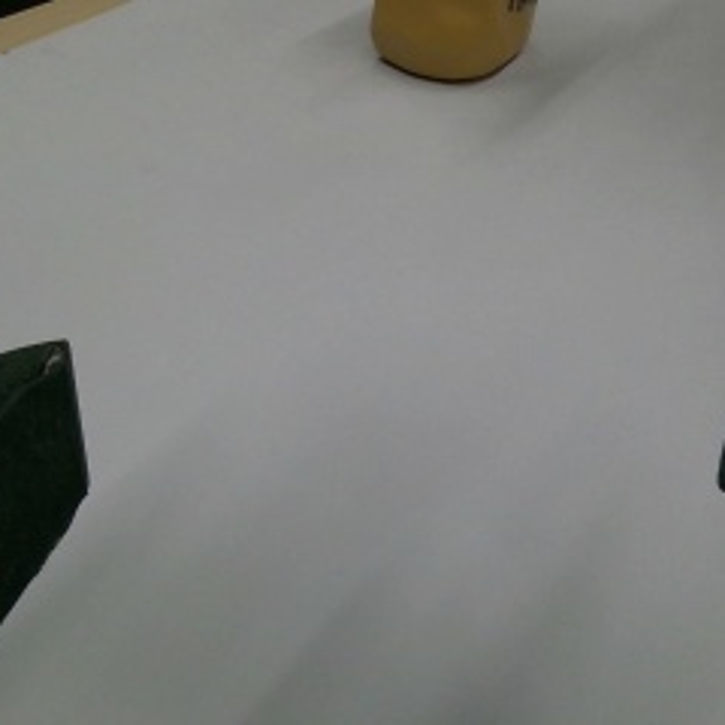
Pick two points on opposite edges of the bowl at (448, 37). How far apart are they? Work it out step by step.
Actual span ≈ 7.1 cm
Edges: (373, 40), (527, 40)
Span in pixels = 527 - 373 = 154 px
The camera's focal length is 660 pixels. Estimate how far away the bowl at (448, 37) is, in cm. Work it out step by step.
Depth = focal length × actual span / span in pixels = 660 × 7.1 / 154 = 30.4 cm
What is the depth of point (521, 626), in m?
0.14
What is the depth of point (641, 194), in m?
0.24
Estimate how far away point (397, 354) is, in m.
0.19
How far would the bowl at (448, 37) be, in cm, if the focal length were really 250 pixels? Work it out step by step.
Depth = focal length × actual span / span in pixels = 250 × 7.1 / 154 = 11.5 cm
